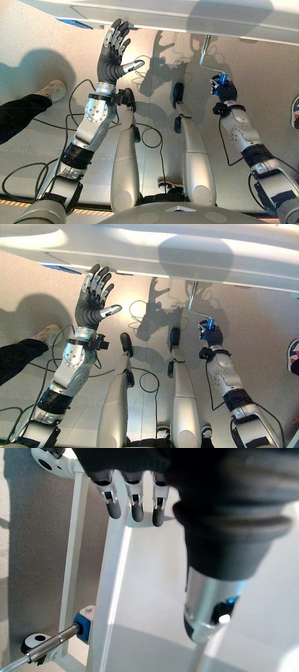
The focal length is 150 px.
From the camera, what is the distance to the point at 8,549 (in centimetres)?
46.9

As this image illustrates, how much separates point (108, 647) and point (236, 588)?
0.201 m

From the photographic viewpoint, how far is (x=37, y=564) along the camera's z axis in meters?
0.549

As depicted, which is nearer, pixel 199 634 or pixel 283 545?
pixel 199 634

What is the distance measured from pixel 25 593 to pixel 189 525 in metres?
0.700

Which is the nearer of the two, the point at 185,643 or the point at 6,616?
the point at 185,643

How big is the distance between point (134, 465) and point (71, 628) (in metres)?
0.333

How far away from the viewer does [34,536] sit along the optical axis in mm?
518

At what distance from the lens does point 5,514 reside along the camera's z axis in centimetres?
43.6

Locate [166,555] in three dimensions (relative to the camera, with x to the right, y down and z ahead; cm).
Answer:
(1.6, -1.4, 16.4)

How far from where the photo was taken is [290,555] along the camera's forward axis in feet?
0.391

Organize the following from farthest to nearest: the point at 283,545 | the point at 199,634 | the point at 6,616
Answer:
the point at 6,616 → the point at 283,545 → the point at 199,634

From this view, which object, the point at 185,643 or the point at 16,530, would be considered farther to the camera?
the point at 16,530

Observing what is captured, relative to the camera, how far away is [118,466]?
0.231 ft

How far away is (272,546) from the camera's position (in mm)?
123

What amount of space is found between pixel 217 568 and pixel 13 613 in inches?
28.94

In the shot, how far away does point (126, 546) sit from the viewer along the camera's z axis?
0.184m

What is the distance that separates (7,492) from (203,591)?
618mm

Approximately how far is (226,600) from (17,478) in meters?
0.629

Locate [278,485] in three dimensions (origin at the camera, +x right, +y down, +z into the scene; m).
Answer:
(0.038, -0.025, 0.044)

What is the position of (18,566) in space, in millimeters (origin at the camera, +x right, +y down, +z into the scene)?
(-466, -3, 508)

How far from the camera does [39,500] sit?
0.497m

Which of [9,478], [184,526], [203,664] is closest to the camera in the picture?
[184,526]
